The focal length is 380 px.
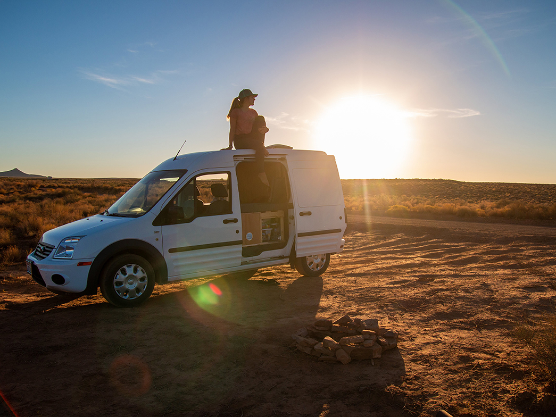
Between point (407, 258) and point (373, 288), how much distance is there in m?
3.45

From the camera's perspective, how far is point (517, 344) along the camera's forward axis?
4.38 metres

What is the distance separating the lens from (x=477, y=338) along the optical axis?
4645mm

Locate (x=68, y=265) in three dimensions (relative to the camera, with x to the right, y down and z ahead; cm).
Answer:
(-295, 80, 550)

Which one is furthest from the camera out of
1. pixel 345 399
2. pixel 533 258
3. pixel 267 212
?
pixel 533 258

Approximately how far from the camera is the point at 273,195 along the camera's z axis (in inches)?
307

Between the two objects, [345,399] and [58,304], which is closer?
[345,399]

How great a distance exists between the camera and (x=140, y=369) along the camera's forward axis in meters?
4.00

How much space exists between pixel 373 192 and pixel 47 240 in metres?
51.4

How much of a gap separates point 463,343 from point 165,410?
11.0ft

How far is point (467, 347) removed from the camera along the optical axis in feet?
14.4

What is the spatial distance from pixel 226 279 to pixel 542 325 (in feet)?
18.4

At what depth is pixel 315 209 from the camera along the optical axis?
778 centimetres

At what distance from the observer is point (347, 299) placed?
6.43m

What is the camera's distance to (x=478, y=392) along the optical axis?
3439 millimetres

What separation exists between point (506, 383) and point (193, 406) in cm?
288

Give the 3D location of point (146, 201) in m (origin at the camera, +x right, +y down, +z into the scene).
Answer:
(-2.19, -0.12, 6.43)

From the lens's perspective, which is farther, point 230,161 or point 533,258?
point 533,258

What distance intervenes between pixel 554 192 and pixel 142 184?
54.3 meters

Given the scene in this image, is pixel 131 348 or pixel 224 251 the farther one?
pixel 224 251

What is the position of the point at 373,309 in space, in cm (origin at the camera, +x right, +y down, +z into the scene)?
(147, 154, 584)

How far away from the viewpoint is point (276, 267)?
9628 mm

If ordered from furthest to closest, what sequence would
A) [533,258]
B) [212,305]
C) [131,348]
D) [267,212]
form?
[533,258]
[267,212]
[212,305]
[131,348]
